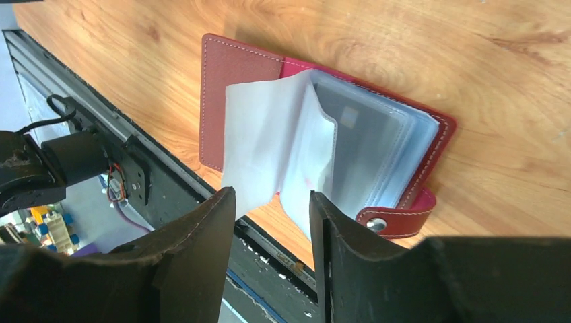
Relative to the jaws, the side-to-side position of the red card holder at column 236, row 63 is 2.4 cm to the left.
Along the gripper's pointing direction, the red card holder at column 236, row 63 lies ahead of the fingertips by 8.3 cm.
